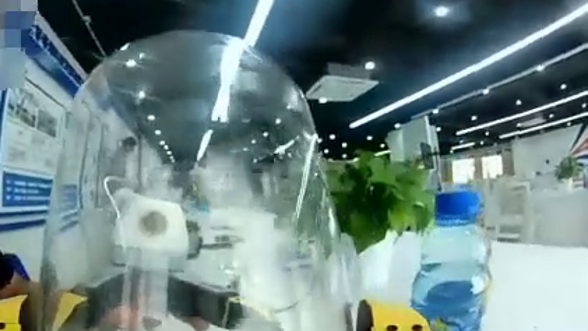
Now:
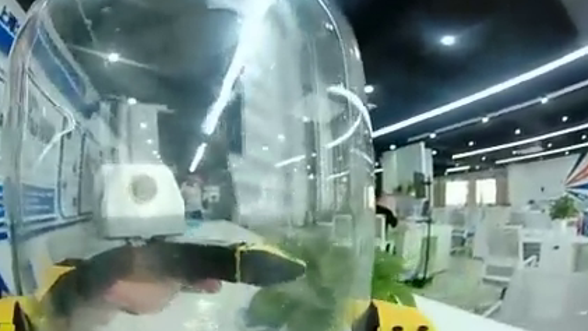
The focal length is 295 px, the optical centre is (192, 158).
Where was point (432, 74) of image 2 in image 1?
[430, 48]
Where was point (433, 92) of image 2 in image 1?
[432, 67]
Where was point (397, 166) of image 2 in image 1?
[403, 144]
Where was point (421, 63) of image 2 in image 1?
[418, 37]
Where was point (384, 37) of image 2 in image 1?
[381, 13]
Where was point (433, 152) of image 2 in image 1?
[437, 129]
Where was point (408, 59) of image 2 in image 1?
[405, 34]
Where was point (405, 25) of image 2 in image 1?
[399, 0]
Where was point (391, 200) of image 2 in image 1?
hidden
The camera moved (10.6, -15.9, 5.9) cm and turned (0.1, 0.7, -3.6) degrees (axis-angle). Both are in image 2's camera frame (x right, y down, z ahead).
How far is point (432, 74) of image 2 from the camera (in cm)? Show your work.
In image 1: (430, 48)
Lens distortion: too large to triangulate
Depth: about 240.4 cm
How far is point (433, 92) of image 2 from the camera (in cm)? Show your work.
In image 1: (432, 67)
Lens distortion: too large to triangulate
Depth: about 270.1 cm
